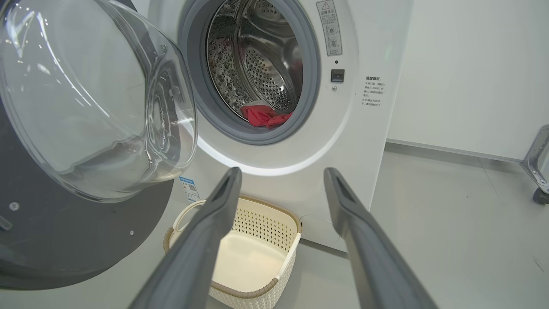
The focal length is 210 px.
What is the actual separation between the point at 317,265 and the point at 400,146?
71.1 cm

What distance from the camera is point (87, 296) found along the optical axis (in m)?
0.46

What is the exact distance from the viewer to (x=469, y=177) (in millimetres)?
754

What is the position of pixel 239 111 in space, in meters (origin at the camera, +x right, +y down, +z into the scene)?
(-0.094, -0.113, 0.572)

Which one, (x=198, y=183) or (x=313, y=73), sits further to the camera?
(x=198, y=183)

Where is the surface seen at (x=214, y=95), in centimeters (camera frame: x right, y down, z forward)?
(-14.7, -14.2, 52.0)

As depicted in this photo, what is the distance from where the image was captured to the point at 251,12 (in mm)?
646

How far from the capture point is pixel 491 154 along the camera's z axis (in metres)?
0.75

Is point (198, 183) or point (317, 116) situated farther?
point (198, 183)

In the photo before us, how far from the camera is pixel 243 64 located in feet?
2.39

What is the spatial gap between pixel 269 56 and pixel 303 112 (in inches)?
16.48

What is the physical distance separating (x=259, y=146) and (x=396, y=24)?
32.0 centimetres

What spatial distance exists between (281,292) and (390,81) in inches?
17.07

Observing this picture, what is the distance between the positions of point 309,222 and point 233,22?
61.7cm

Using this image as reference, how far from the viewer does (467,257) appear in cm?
50.0

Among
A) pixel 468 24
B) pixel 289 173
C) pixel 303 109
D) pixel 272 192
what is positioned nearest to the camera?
pixel 303 109

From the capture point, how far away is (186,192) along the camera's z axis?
2.169 feet

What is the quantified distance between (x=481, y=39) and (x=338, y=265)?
2.562ft

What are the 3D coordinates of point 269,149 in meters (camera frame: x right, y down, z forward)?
(-0.009, -0.008, 0.462)

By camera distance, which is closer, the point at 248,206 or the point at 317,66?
the point at 317,66

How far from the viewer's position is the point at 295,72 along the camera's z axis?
27.27 inches

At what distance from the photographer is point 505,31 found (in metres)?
0.57

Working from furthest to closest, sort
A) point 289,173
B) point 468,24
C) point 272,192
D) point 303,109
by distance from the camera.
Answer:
point 468,24
point 272,192
point 289,173
point 303,109
